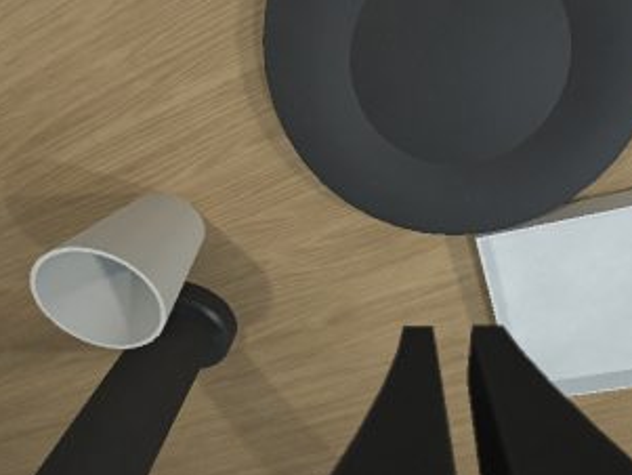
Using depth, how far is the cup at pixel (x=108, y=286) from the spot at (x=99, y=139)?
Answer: 10.6 centimeters.
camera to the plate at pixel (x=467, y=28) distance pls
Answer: 24.4 centimeters.
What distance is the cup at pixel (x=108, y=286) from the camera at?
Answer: 35.8 centimeters.
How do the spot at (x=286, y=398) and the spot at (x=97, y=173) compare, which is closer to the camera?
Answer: The spot at (x=97, y=173).
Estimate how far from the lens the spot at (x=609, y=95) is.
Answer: 23.9 centimeters.
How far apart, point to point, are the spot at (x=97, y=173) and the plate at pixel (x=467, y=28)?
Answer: 28.7 centimeters.
